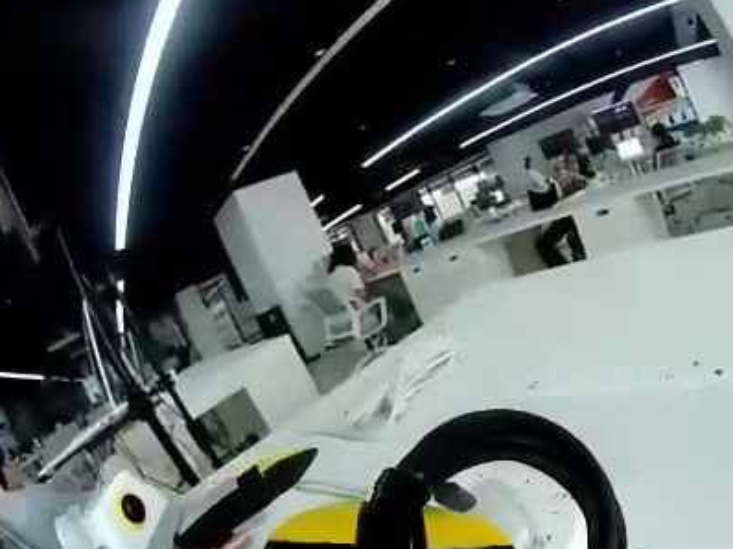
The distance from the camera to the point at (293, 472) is 26.9 cm.
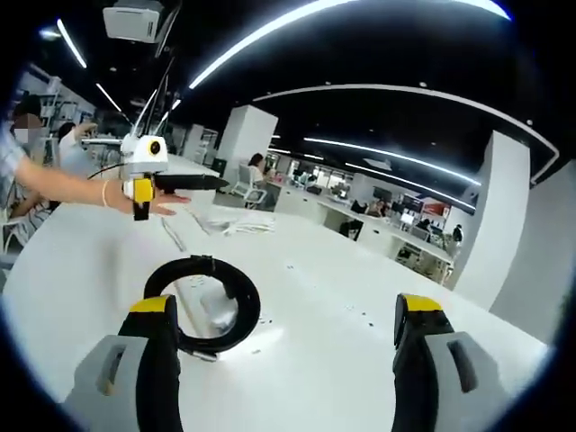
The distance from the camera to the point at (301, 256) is 52.9 cm.
